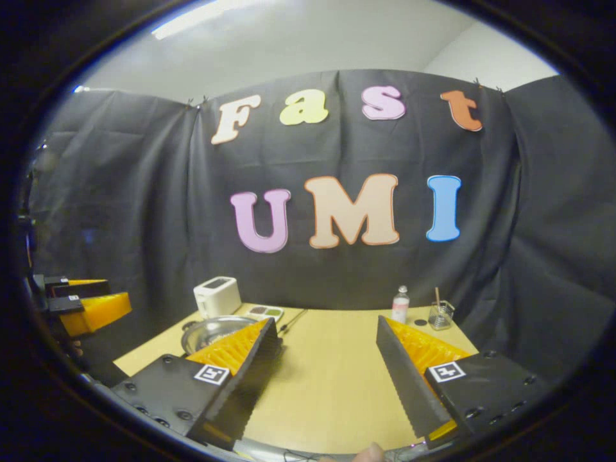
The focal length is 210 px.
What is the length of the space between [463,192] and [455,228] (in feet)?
0.583

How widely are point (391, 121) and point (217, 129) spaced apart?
88.0 cm

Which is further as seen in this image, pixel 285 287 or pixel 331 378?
pixel 285 287

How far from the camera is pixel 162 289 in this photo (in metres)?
0.809

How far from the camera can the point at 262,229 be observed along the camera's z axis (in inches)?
34.91

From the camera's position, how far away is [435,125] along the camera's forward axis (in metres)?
0.677

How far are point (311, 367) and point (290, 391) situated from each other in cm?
12.3

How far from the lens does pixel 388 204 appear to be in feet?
2.498

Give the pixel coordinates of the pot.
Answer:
(212,331)

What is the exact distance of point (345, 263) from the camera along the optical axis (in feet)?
2.732

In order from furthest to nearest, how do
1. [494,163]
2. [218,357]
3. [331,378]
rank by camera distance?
1. [494,163]
2. [331,378]
3. [218,357]

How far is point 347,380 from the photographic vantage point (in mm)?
412

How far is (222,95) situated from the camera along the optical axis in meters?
0.930

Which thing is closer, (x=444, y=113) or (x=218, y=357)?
(x=218, y=357)

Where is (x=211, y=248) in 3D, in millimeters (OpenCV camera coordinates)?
(-485, 96, 951)

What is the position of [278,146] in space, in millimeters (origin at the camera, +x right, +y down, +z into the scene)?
(-140, -427, 850)

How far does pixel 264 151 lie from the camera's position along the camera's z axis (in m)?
0.864

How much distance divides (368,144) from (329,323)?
2.798ft
